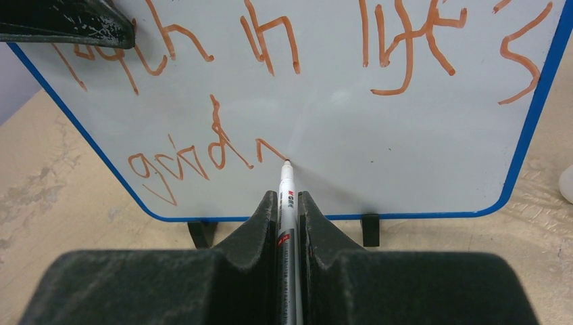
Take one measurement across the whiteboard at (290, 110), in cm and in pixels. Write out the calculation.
Actual size ≈ 29.9 cm
Opposite edges: (63, 110), (540, 110)
Size in the image = 540 - 63 = 477 px
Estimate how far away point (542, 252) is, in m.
0.211
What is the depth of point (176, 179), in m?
0.238
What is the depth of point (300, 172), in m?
0.216
